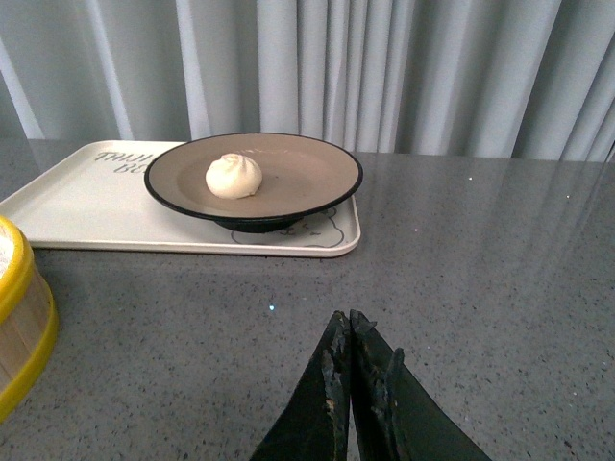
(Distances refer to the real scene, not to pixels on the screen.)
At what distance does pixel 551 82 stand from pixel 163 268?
59.4 centimetres

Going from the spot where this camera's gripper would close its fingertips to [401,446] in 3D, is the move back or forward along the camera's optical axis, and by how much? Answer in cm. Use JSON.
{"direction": "back", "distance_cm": 4.2}

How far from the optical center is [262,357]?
0.862ft

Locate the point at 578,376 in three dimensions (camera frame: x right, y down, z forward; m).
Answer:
(0.181, 0.094, 0.254)

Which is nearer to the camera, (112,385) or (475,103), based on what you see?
(112,385)

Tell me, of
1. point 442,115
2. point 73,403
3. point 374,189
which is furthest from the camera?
point 442,115

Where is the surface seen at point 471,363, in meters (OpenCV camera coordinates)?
(0.112, 0.088, 0.262)

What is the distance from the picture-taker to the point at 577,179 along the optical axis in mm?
554

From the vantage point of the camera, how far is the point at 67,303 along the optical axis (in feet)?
1.00

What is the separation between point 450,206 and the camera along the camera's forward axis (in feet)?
1.55

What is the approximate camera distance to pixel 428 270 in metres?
0.35

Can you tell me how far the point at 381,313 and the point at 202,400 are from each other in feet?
0.48

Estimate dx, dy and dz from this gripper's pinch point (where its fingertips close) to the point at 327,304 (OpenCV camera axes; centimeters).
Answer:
(0.8, 3.4, 21.1)

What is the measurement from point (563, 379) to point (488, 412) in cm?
6.5

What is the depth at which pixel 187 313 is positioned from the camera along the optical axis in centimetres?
29.9

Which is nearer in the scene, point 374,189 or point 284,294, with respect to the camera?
point 284,294

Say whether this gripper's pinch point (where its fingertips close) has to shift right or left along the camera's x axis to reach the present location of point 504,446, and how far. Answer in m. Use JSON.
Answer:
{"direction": "right", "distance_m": 0.102}

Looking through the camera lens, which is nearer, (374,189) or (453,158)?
(374,189)

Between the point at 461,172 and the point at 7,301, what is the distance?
55.2cm

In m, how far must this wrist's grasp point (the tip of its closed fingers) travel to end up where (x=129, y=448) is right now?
0.18

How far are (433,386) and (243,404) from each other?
0.397 feet

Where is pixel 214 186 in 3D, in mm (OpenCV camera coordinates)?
(-98, -51, 403)

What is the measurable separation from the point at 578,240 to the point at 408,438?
44.3 cm

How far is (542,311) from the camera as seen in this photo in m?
0.31

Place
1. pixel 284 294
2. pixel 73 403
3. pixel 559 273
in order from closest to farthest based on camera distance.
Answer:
pixel 73 403
pixel 284 294
pixel 559 273

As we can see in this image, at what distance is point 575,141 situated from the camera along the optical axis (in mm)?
595

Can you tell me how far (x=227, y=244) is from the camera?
1.178 ft
